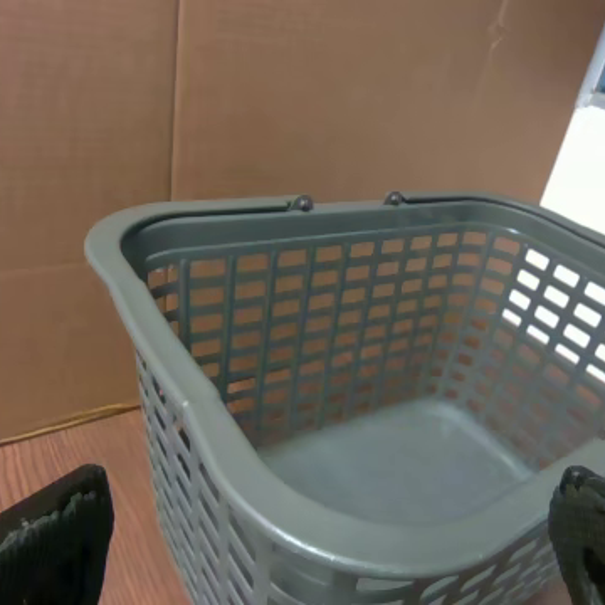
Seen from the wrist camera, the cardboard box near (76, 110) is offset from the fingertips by 19 centimetres left.
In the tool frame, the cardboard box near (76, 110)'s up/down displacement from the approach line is 2 centimetres up.
